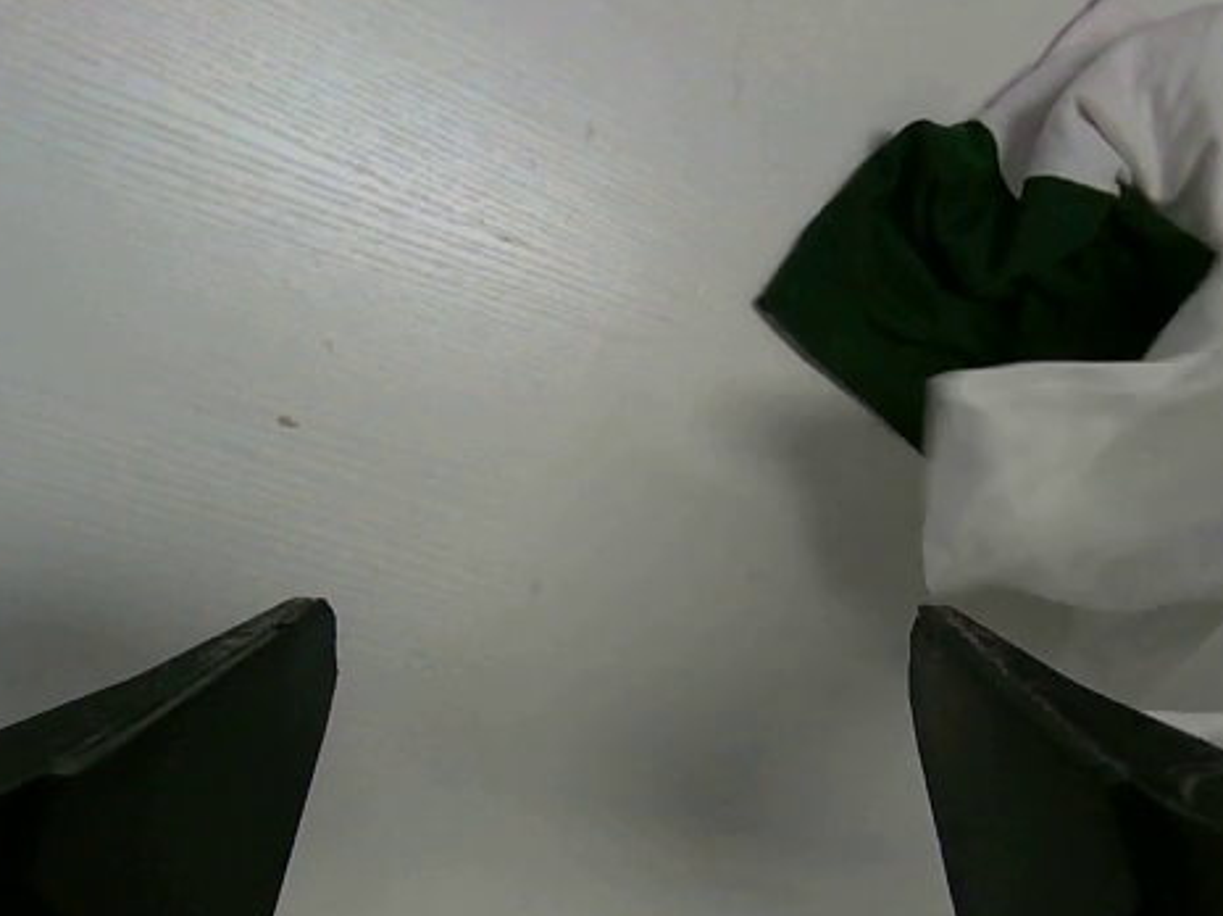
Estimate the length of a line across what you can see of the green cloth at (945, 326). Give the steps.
Real size ≈ 12.1 cm
Endpoints: (875, 414), (1064, 180)
Apparent size = √((1064 − 875)² + (414 − 180)²) = 301 px
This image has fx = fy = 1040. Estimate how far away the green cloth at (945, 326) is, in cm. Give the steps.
Distance from the camera = focal length × real size ÷ apparent size = 1040 × 12.1 ÷ 301 = 41.8 cm
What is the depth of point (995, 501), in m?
0.310
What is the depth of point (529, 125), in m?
0.372
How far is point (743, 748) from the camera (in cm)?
45.5
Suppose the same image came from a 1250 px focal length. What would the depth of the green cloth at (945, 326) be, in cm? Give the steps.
Distance from the camera = focal length × real size ÷ apparent size = 1250 × 12.1 ÷ 301 = 50.2 cm
